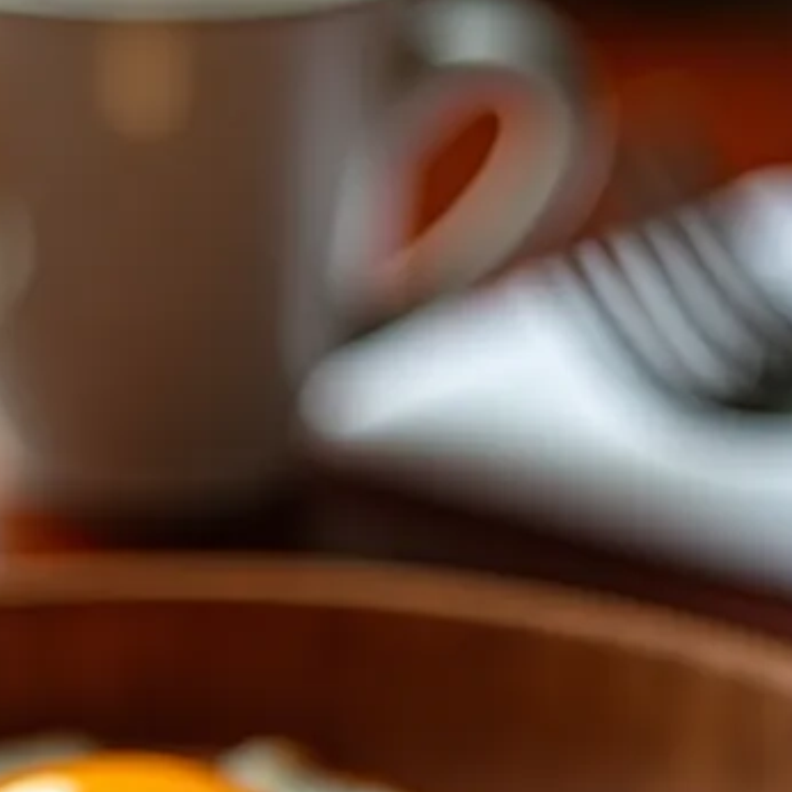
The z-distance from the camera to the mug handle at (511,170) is 597 mm.
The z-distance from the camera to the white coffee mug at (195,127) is 532 mm.
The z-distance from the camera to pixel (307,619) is 485 mm.
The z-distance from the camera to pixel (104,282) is 543 mm.
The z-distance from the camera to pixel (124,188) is 535 mm.
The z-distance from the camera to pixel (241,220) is 540 mm.
